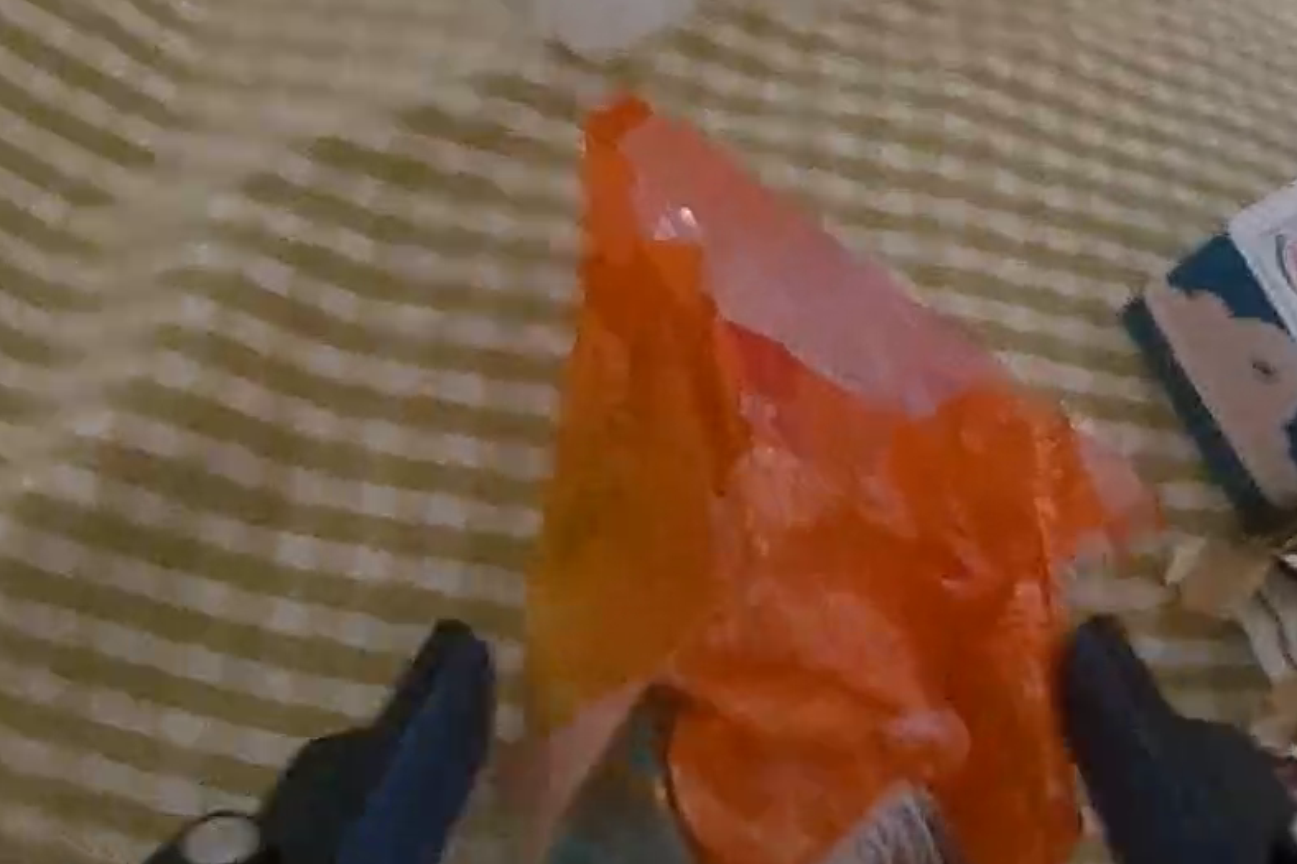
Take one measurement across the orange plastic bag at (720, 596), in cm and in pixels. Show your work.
Actual span ≈ 6.1 cm
Opposite edges: (532, 573), (1057, 638)
Span in the image = sqrt((1057 - 532)^2 + (638 - 573)^2) = 529 px
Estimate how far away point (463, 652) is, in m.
0.10
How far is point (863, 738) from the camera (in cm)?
9.4
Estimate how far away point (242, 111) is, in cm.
15.9
